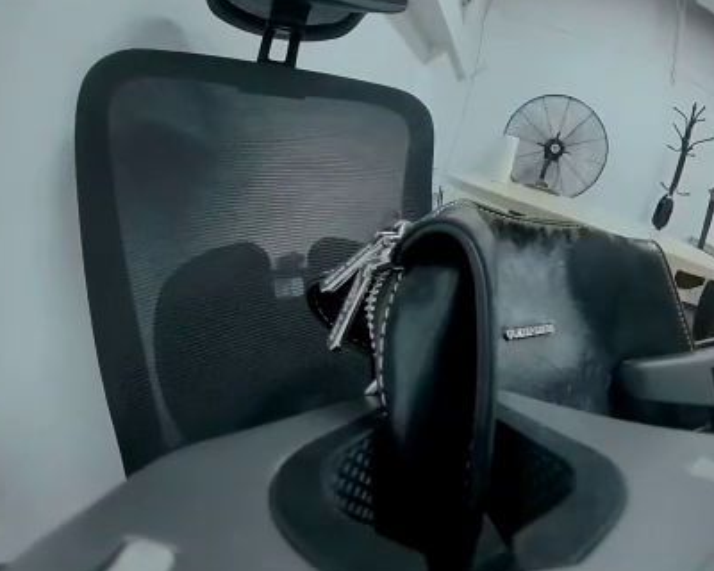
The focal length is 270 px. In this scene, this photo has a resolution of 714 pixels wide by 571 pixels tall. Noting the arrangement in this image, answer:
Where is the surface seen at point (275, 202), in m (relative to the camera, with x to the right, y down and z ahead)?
(-0.106, -0.103, 0.341)

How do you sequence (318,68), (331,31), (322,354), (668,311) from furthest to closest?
(318,68), (331,31), (322,354), (668,311)

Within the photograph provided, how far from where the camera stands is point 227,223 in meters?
0.32

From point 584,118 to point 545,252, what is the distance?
6.865 ft

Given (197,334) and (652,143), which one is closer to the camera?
(197,334)

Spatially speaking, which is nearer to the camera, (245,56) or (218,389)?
(218,389)

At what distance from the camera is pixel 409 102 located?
0.43 meters

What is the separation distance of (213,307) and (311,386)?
151 millimetres

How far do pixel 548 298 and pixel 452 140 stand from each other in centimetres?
224.5

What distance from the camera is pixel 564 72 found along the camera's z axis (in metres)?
1.30

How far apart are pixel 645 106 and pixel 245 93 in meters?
2.71

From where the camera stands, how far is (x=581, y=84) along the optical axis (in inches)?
50.21

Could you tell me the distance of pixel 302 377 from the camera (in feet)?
1.13

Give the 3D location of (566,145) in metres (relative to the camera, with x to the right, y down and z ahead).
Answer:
(1.432, -1.010, 1.365)

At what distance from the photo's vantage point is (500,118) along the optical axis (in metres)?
1.70

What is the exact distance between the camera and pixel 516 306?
0.13 meters

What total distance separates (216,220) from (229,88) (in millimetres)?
206

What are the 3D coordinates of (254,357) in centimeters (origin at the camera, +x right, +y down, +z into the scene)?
(-12.1, 8.3, 31.8)

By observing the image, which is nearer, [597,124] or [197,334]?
[197,334]

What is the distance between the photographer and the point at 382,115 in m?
0.43

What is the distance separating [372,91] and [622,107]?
236.2 cm

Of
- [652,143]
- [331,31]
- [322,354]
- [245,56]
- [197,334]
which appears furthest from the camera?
[652,143]

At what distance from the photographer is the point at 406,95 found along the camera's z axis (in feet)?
1.39
